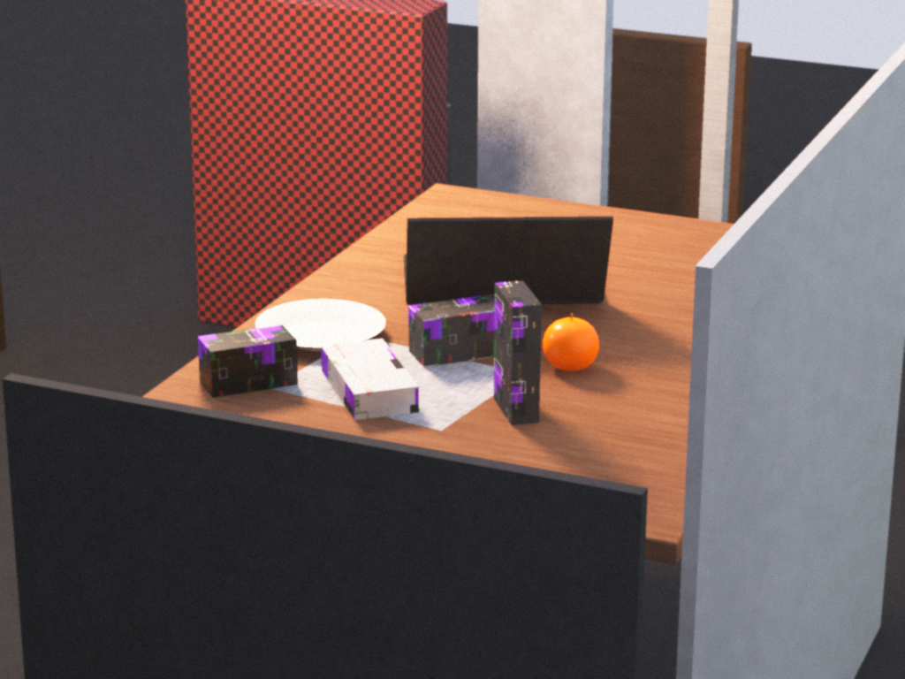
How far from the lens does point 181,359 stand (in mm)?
5161

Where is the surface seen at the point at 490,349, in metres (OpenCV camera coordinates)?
(0.054, 0.015, 3.308)

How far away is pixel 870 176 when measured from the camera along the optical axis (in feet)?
11.049

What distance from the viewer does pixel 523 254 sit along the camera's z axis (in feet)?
11.225

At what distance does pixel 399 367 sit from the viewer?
10.421 feet

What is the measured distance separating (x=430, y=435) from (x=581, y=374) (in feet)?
0.982

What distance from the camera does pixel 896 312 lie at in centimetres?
373.0

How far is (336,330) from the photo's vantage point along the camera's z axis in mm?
3400

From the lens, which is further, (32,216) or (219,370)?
(32,216)

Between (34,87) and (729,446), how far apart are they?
4808 mm

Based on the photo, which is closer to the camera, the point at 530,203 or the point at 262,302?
the point at 530,203

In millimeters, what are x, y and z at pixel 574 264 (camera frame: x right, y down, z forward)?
(184, -112, 3445)

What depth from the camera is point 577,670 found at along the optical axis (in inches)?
105.31

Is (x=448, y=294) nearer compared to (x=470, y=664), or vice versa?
(x=470, y=664)

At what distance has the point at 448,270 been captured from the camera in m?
3.445

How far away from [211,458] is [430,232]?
2.364 ft

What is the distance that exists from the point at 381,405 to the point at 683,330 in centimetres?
54.8
